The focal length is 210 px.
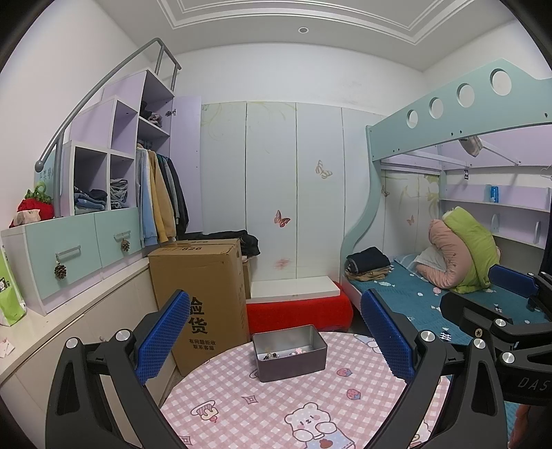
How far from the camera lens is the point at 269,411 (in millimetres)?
282

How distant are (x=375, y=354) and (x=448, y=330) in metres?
0.76

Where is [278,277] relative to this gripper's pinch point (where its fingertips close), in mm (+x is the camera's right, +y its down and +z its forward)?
(13, 351, 1641)

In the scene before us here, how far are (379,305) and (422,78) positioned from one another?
2883 mm

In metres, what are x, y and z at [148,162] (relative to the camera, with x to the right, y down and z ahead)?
(-0.753, -0.400, 1.034)

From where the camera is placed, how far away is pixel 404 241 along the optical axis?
5.871 ft

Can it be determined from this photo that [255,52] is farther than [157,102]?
Yes

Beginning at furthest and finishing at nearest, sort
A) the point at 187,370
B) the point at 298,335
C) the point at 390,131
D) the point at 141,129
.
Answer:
the point at 390,131 > the point at 141,129 > the point at 187,370 > the point at 298,335

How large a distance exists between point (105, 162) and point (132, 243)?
17.95 inches

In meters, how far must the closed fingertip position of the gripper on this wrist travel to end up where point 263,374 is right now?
0.34

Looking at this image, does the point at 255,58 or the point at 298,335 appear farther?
the point at 255,58

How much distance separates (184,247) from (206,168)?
792 millimetres

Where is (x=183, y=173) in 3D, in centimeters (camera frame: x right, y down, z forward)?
(-72.2, -44.7, 149.3)

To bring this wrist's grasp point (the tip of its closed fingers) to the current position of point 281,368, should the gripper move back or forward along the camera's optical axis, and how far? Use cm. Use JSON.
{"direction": "forward", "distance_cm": 23.0}

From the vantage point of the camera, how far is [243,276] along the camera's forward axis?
1.27 metres

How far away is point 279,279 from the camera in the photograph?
69.65 inches

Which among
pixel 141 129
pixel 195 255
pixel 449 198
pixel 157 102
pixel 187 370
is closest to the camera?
pixel 195 255

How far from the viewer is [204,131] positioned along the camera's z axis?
5.041 feet

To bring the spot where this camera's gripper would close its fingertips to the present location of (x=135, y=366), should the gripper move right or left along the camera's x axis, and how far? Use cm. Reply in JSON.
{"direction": "left", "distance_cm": 5.4}

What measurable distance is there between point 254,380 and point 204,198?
1.48 meters

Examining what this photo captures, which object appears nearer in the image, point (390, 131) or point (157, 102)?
point (390, 131)

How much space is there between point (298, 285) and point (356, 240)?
0.62 metres

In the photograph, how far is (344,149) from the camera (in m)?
1.64

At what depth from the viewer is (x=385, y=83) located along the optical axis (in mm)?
1573

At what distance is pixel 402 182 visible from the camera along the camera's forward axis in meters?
1.70

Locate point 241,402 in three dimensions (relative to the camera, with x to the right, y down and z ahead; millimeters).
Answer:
(-68, 322, 302)

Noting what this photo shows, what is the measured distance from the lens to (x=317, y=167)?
165.3 centimetres
